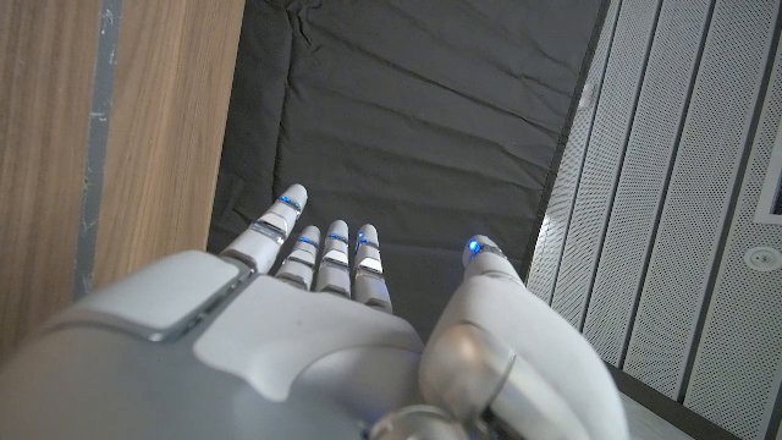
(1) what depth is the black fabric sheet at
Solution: Approximately 26.5 inches.
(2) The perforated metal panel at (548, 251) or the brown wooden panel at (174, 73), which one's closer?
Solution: Closer: the brown wooden panel
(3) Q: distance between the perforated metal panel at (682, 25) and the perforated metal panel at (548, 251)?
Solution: Roughly 41.7 inches in a straight line.
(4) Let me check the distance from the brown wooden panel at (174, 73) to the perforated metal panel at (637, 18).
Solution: 75.9 inches or so.
